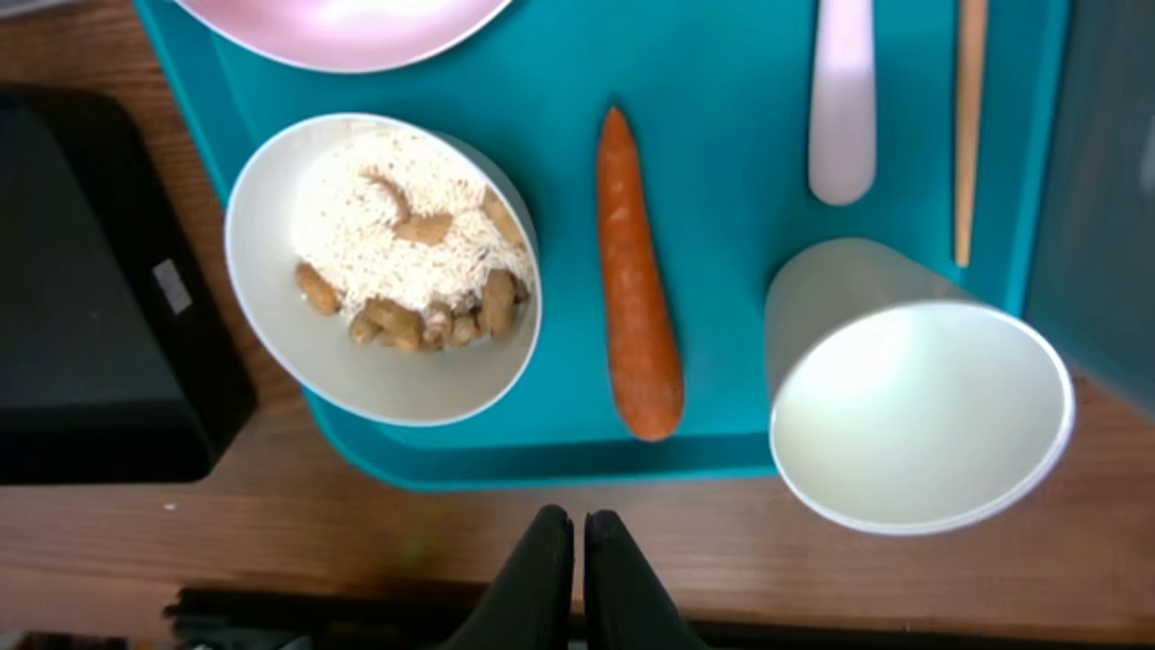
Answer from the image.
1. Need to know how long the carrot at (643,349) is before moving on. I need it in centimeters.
12.6 cm end to end.
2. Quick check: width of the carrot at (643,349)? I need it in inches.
Around 0.8 in, I'd say.
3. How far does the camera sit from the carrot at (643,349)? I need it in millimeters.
It's 230 mm away.
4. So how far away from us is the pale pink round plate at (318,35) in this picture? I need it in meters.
0.209 m.
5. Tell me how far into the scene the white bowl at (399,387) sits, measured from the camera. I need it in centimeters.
24.6 cm, roughly.
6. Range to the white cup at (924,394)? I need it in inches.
The white cup at (924,394) sits about 7.7 in away.
